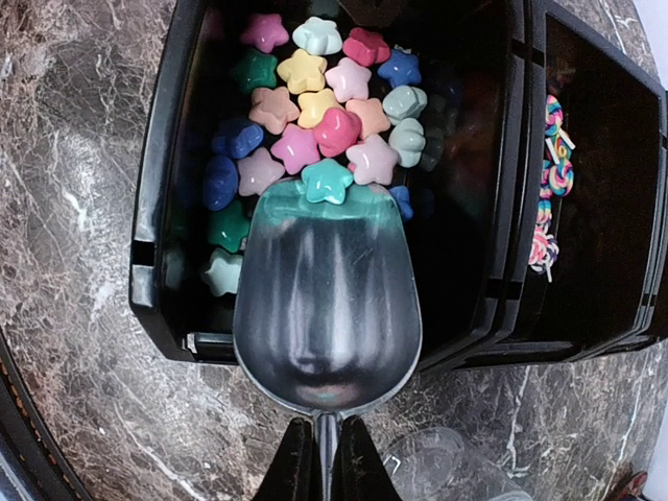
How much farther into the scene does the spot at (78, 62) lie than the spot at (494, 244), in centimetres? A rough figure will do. 4 cm
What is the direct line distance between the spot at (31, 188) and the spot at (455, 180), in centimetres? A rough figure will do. 22 cm
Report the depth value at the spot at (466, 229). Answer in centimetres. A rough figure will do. 13 cm
